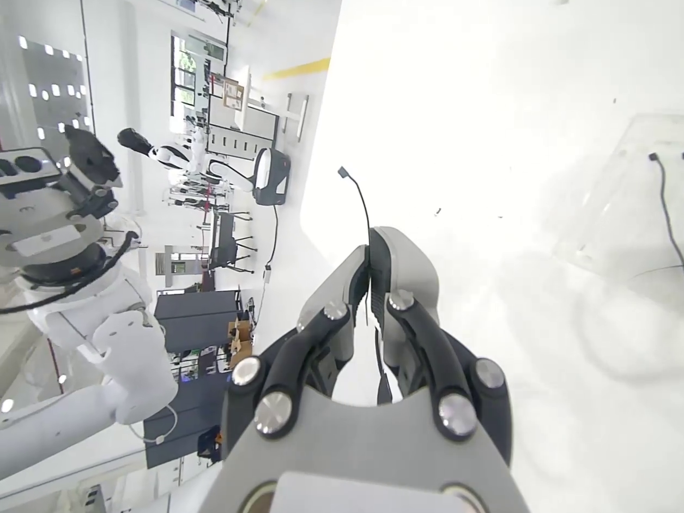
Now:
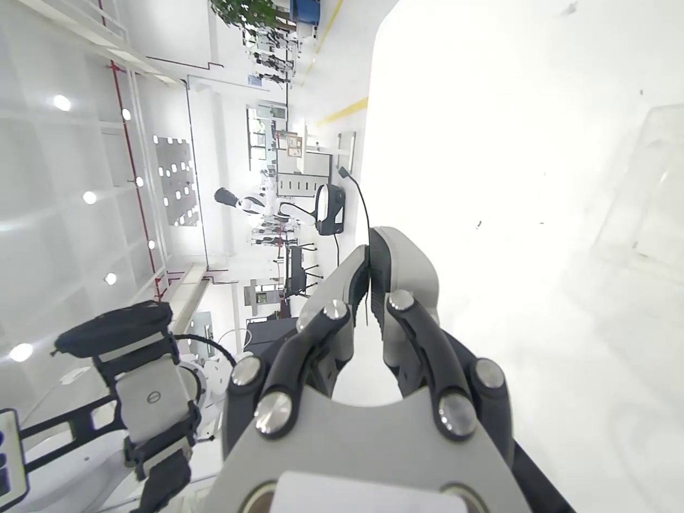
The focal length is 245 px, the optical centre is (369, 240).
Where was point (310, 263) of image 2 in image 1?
[243, 233]
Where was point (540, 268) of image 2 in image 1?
[498, 262]
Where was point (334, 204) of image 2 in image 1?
[277, 171]
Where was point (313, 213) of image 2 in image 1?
[251, 179]
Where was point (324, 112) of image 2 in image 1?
[273, 64]
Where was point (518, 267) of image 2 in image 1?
[476, 260]
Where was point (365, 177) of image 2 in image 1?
[320, 146]
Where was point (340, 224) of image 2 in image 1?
[282, 195]
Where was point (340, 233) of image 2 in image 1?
[281, 204]
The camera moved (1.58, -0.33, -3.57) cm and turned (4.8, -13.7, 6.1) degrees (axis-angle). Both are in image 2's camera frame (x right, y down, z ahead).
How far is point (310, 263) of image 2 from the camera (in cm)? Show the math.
Same point in image 1: (243, 233)
Lens distortion: small
Without the rotation = (243, 233) rotated by (-4.8, 13.7, -6.1) degrees = (311, 263)
Parallax in x = 311 - 310 = 1 px, too small to triangulate
Estimated depth ≈ 505.3 cm
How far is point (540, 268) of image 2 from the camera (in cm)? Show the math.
Same point in image 1: (498, 262)
Lens distortion: small
Without the rotation = (498, 262) rotated by (-4.8, 13.7, -6.1) degrees = (591, 269)
Parallax in x = 591 - 540 = 51 px
Pixels from centre = 591 - 369 = 222 px
Depth = (focal length * move right - pixels from centre * move ahead) / parallax = (245 * 1.58 - 222 * (-3.57)) / 51 = (387.1 - (-792.54)) / 51 = 1179.64 / 51 = 23.1 cm
